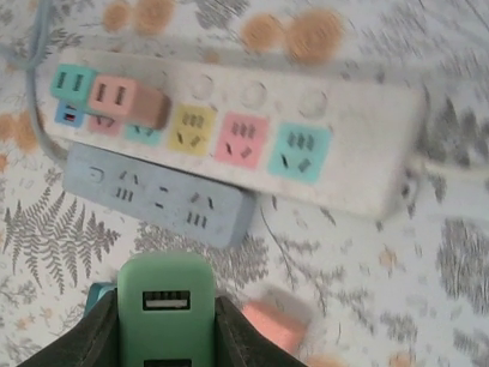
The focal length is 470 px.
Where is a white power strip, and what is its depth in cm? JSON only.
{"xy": [328, 143], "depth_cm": 28.8}
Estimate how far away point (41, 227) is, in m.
0.470
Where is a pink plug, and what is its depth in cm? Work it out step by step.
Location: (285, 331)
Edge pixels: (242, 308), (301, 341)
Apparent span = √((301 − 242)² + (341 − 308)²) = 68 px
Physical span ≈ 4.3 cm
Distance from the camera = focal length × physical span ÷ apparent span = 470 × 4.3 ÷ 68 = 29.7 cm
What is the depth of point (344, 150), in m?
0.283
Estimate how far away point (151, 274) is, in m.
0.122
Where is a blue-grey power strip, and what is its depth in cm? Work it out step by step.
Location: (209, 211)
Edge pixels: (148, 222), (165, 168)
Apparent span = √((165 − 148)² + (222 − 168)²) = 57 px
Physical span ≈ 4.3 cm
Distance from the camera = focal length × physical span ÷ apparent span = 470 × 4.3 ÷ 57 = 35.5 cm
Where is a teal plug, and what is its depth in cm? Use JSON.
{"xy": [165, 289], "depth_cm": 12.2}
